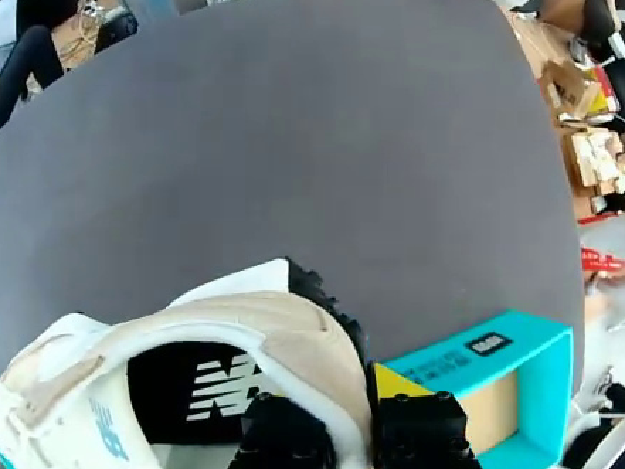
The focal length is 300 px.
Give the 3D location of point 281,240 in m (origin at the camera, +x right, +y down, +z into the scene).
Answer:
(-0.042, 0.007, 0.398)

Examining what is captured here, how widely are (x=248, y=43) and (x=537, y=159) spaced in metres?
0.548

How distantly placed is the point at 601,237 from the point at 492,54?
4.442 ft

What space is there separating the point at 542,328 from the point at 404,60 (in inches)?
18.46

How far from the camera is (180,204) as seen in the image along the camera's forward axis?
389mm

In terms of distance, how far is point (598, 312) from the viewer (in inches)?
51.28

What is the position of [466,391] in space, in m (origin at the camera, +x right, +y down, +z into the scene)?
(0.167, 0.176, 0.268)

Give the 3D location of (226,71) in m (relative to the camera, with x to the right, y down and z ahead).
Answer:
(-0.138, -0.246, 0.396)

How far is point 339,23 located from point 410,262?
1.339 feet

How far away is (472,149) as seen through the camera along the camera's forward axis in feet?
1.386

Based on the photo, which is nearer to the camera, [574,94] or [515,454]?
[515,454]

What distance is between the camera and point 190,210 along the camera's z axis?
390 millimetres

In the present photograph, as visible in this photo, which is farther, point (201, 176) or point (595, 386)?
point (595, 386)

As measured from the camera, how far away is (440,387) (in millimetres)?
293

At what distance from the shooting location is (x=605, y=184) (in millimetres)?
1081

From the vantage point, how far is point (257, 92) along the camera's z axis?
15.70 inches

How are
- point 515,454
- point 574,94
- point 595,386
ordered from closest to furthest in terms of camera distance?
point 515,454 → point 574,94 → point 595,386

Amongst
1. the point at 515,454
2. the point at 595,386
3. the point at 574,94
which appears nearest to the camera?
the point at 515,454

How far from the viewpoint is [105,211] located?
1.244 ft

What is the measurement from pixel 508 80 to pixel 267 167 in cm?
48.1

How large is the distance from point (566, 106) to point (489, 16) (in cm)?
110.8

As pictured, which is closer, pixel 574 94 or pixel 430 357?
pixel 430 357

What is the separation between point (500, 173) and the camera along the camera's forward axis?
0.426 metres
